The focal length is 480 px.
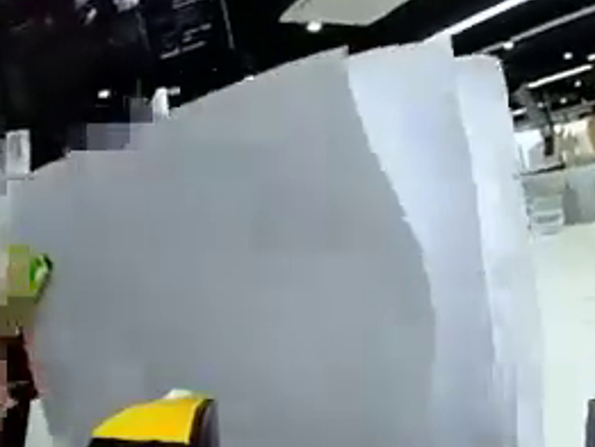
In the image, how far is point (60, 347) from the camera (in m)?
0.233

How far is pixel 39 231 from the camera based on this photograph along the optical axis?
24.1cm

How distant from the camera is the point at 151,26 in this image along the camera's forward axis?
0.870m

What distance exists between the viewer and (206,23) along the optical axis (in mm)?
853

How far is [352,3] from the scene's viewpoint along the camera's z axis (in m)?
3.461

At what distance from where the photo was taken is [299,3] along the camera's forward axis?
11.087 feet

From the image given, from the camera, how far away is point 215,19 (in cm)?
84.8

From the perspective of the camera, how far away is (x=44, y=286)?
24.0 cm
